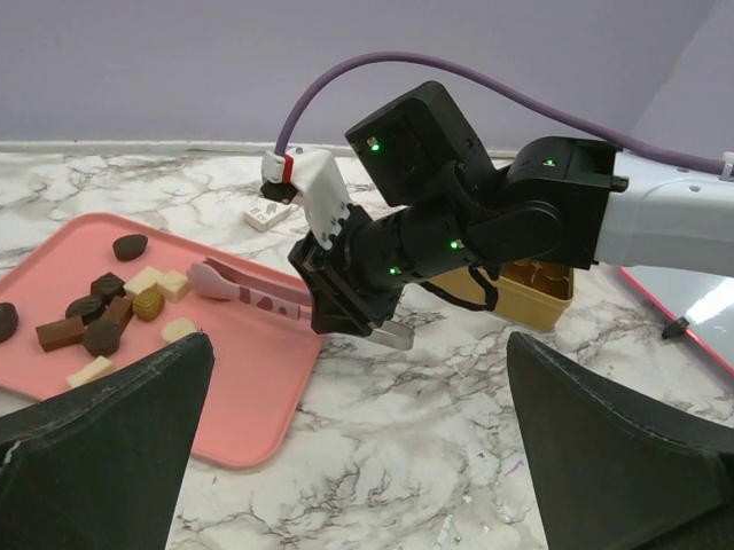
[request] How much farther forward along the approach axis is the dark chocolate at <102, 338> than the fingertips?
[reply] About 16 cm.
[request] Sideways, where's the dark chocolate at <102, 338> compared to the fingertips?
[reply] 24 cm left.
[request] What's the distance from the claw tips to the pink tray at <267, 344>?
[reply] About 37 cm.
